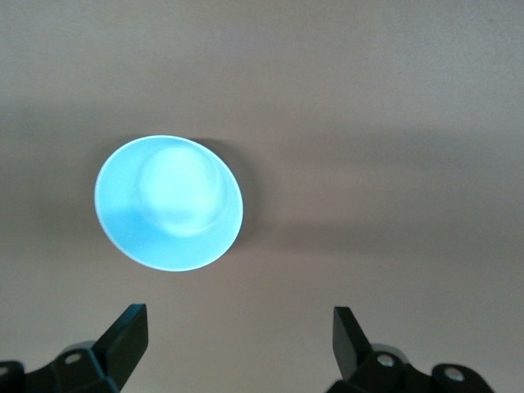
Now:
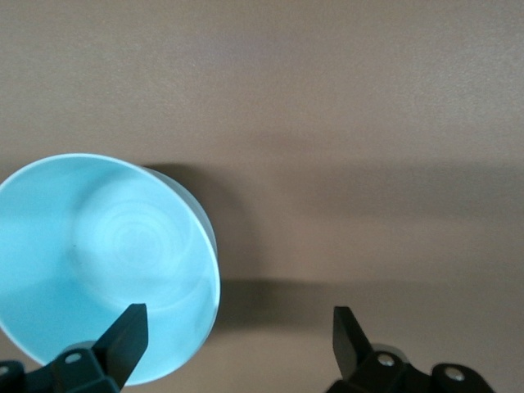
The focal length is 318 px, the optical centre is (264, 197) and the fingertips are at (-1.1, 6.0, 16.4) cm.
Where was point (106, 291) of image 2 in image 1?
[158, 219]
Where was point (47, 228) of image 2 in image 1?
[124, 178]
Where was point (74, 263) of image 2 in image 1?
[137, 200]
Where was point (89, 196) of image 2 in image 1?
[150, 158]
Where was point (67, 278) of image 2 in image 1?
[134, 210]
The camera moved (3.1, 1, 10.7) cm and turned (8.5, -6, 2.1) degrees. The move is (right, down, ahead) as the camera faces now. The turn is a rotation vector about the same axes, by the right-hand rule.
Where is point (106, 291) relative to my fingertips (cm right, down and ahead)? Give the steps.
Match in image 1: (158, 219)
Lens distortion: small
With the camera's turn undone = (158, 219) rotated by (-8.5, 6, -2.1) degrees = (194, 269)
Disparity in x = 194 − 106 = 88 px
Pixels from centre = 194 − 264 = -70 px
Depth = (focal length × move right − pixels from centre × move ahead) / disparity = (318 × 3.1 − (-70) × 10.7) / 88 = (985.8 − (-749)) / 88 = 1734.8 / 88 = 19.7 cm
Right of the camera = (x − centre x) × depth / focal length = (106 − 264) × 19.7 / 318 = -9.8 cm
Down from the camera = (y − centre y) × depth / focal length = (291 − 197) × 19.7 / 318 = 5.8 cm
From the fingertips = (right, down, depth) − fingertips = (-9.8, 5.8, 19.7) − (-1.1, 6.0, 16.4) = (-8.7, -0.2, 3.3) cm
Would the fingertips close on that exact spot? no
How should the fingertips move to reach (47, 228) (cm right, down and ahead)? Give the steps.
Match in image 1: (124, 178)
Lens distortion: small
With the camera's turn undone = (124, 178) rotated by (-8.5, 6, -2.1) degrees = (162, 229)
Disparity in x = 162 − 47 = 115 px
Pixels from centre = 162 − 264 = -102 px
Depth = (focal length × move right − pixels from centre × move ahead) / disparity = (318 × 3.1 − (-102) × 10.7) / 115 = (985.8 − (-1091.4)) / 115 = 2077.2 / 115 = 18.1 cm
Right of the camera ≈ -12.5 cm
Down from the camera ≈ 1.8 cm
From the fingertips = (right, down, depth) − fingertips = (-12.5, 1.8, 18.1) − (-1.1, 6.0, 16.4) = (-11.4, -4.2, 1.7) cm
Would the fingertips close on that exact spot? no
